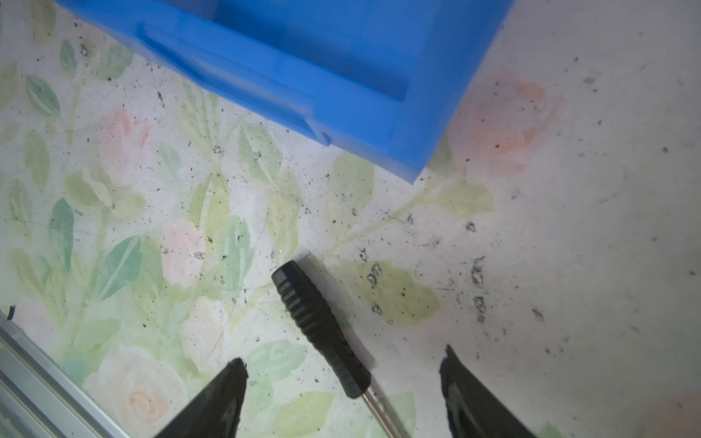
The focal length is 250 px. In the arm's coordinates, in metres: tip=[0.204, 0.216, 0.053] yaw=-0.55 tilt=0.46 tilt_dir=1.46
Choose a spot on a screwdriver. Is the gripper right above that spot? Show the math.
Screwdriver: pixel (318, 326)
Where the gripper would land: (358, 321)
Error right in the picture ≈ -0.018 m
Error up in the picture ≈ 0.003 m
Picture right, in the arm's axes = (cos(yaw), sin(yaw)) = (cos(-0.55), sin(-0.55)) = (0.853, -0.523)
Picture up, in the arm's axes = (-sin(yaw), cos(yaw)) = (0.523, 0.853)
Move = error right * picture right + error up * picture up = -0.018 * (0.853, -0.523) + 0.003 * (0.523, 0.853) = (-0.014, 0.012) m
New position = tip + move = (0.204, 0.216) + (-0.014, 0.012) = (0.190, 0.228) m
Distance to move = sqrt((-0.014)^2 + 0.012^2) = 0.018 m
Lined up (within 0.02 m)? 0.018 < 0.02, so yes
